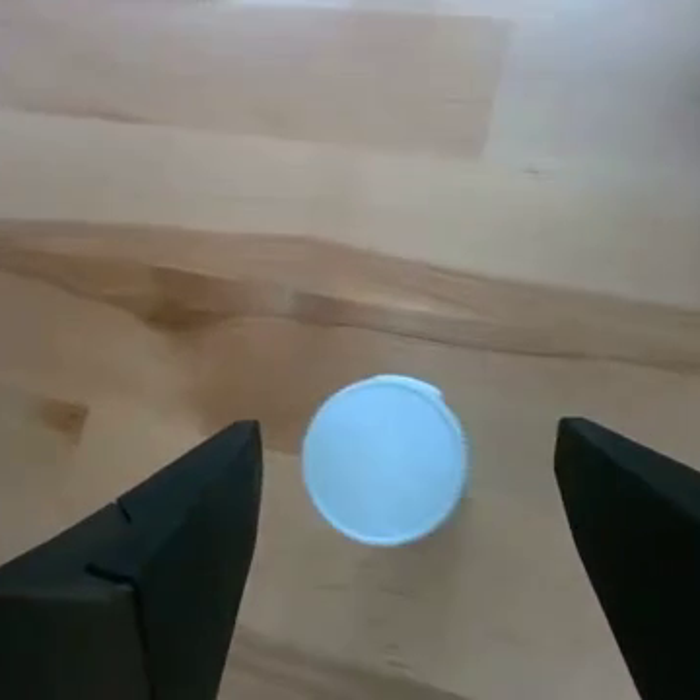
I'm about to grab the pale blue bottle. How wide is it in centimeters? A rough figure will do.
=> 3 centimetres
